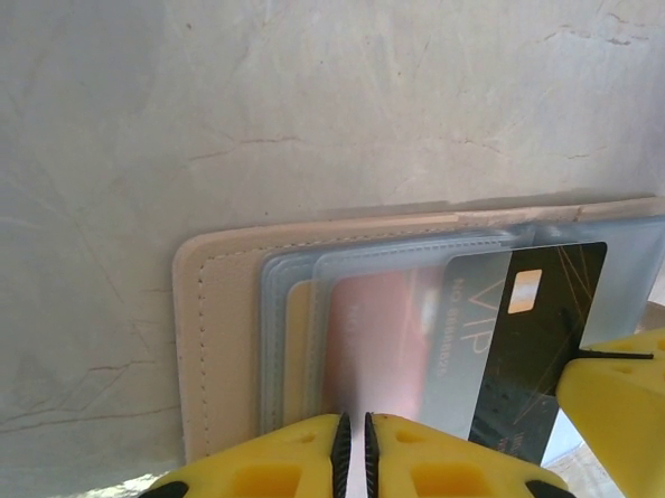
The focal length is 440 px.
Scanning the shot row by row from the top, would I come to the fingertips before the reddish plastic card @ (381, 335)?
No
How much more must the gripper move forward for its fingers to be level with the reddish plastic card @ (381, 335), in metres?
0.009 m
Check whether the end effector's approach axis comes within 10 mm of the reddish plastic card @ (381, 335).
No
